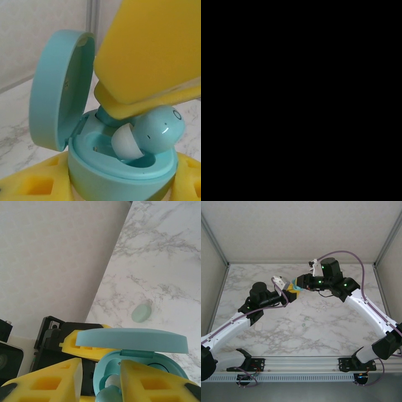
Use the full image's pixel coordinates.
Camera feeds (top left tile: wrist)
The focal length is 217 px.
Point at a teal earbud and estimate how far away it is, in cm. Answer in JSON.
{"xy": [157, 131], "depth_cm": 7.0}
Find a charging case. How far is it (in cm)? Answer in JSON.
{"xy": [121, 183], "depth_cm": 6.7}
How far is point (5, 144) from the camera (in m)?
0.447
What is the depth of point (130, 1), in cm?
4.9
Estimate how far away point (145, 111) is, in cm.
7.6
